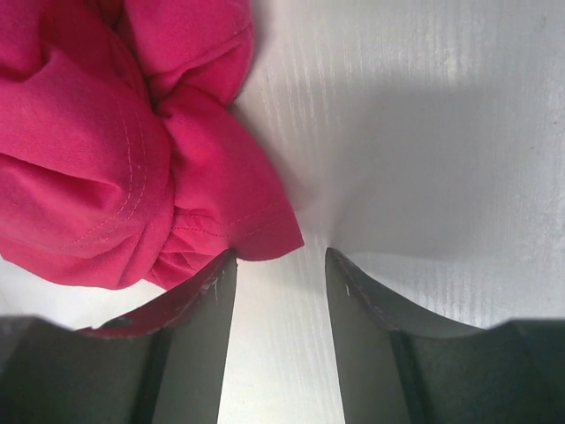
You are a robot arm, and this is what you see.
> Need depth of the surface at (419, 89) from the camera. [mm] Roughly is fine. Leave out the unit.
109
> Say how far the surface at (419, 89) is from the pink cloth at (115, 150). [mm] Roughly is fine. Leave out the unit.
102
> Tell me the distance from the viewpoint to the surface at (325, 54). [mm] Roughly is fine. Leave out the unit.
119
> Let me know the depth of the pink cloth at (115, 150). [mm] Roughly is fine. Leave out the unit.
116
> What's the depth to the surface at (364, 163)? [mm] Roughly is fine. Leave out the unit.
129
> Of the surface at (303, 186) and the surface at (184, 277), which lies nearer to the camera?
surface at (303, 186)
